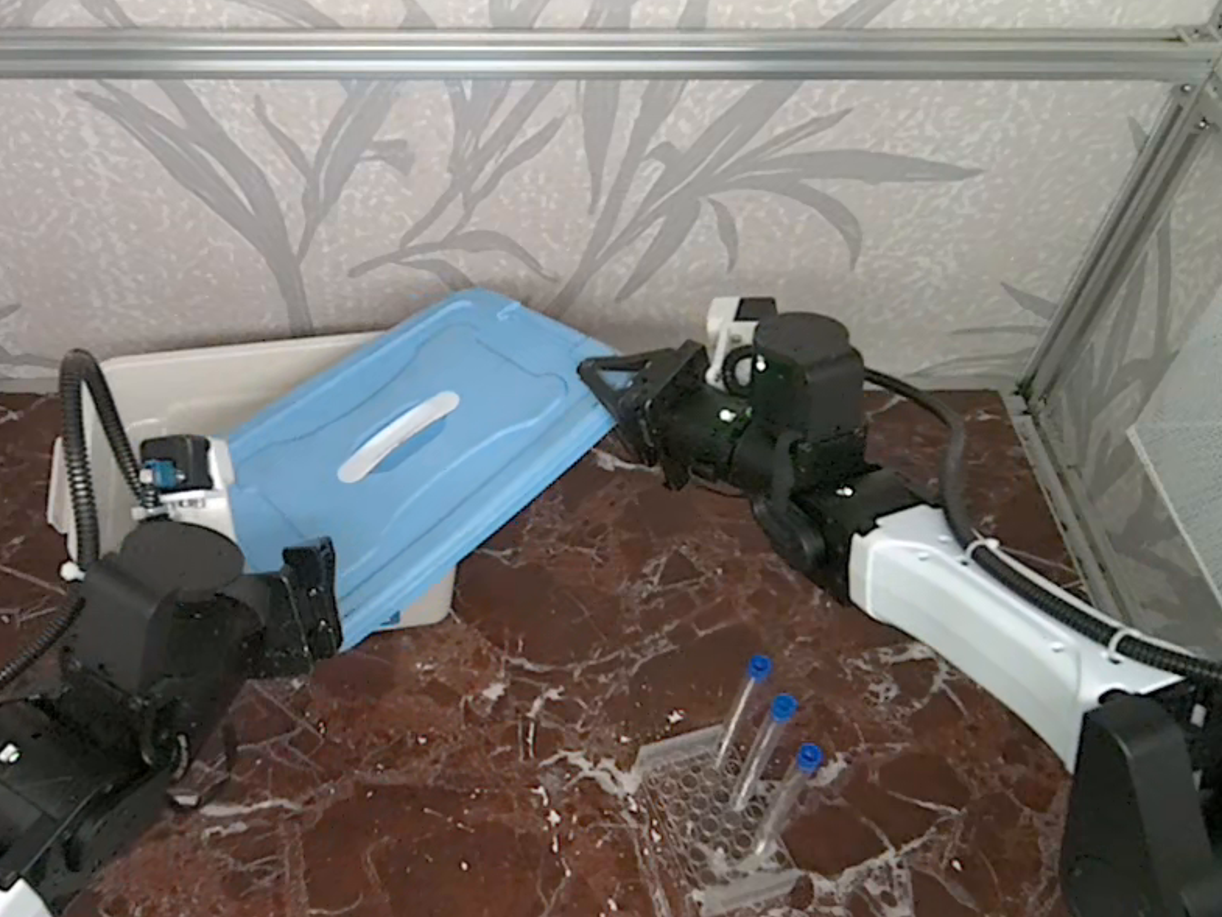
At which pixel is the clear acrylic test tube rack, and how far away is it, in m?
(737, 860), 0.902 m
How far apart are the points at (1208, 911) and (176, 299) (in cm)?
99.8
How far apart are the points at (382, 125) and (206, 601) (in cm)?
65.1
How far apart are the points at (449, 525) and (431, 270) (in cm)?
42.5
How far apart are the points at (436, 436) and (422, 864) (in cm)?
33.8
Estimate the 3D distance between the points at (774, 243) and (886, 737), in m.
0.492
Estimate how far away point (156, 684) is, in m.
0.526
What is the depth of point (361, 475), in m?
0.883
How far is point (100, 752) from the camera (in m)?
0.507
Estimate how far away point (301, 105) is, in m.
1.029
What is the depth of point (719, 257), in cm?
116.6
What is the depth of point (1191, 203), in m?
1.043
